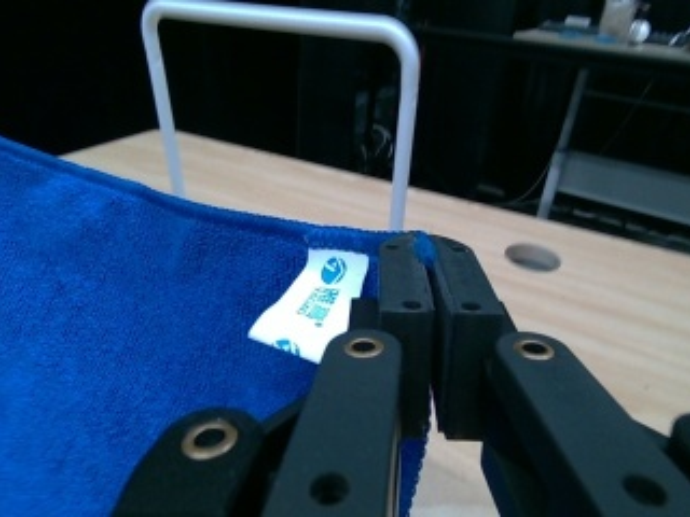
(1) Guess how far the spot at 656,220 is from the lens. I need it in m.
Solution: about 1.751 metres
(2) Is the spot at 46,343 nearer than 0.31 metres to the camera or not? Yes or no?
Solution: yes
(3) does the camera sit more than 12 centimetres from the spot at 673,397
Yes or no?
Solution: yes
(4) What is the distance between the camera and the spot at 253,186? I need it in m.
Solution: about 0.530 metres
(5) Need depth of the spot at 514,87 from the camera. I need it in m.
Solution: about 1.823 metres
